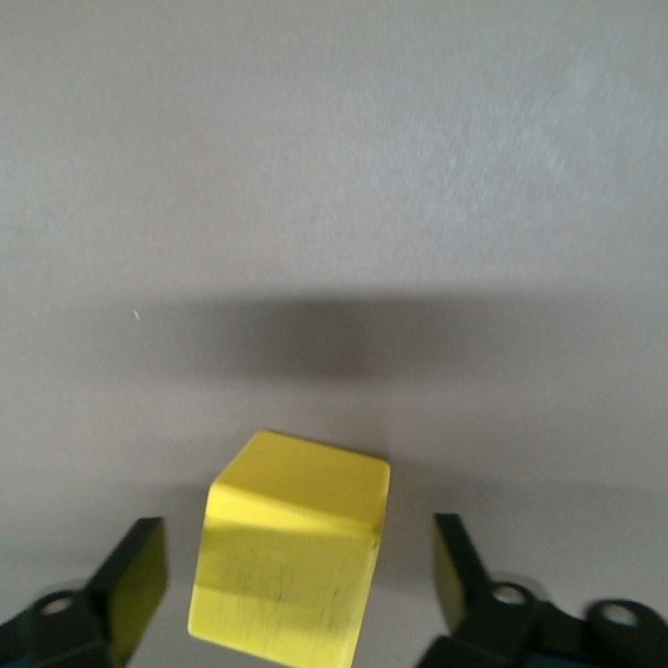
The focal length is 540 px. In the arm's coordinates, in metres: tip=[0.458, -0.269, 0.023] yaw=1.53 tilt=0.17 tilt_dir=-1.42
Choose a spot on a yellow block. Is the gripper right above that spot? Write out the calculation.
Yellow block: pixel (290, 554)
Going straight down, the gripper lands at: (299, 532)
Gap right in the picture ≈ 0.000 m
Gap up in the picture ≈ -0.001 m
Picture right, in the arm's axes = (cos(yaw), sin(yaw)) = (cos(1.53), sin(1.53)) = (0.041, 0.999)
Picture up, in the arm's axes = (-sin(yaw), cos(yaw)) = (-0.999, 0.041)
Move = gap right × picture right + gap up × picture up = 0.000 × (0.041, 0.999) + (-0.001) × (-0.999, 0.041) = (0.001, 0.000) m
Goal = tip + move = (0.458, -0.269) + (0.001, 0.000) = (0.459, -0.269) m
Length of the move = √(0.001² + 0.000²) = 0.001 m
Lined up (within 0.02 m)? 0.001 < 0.02, so yes
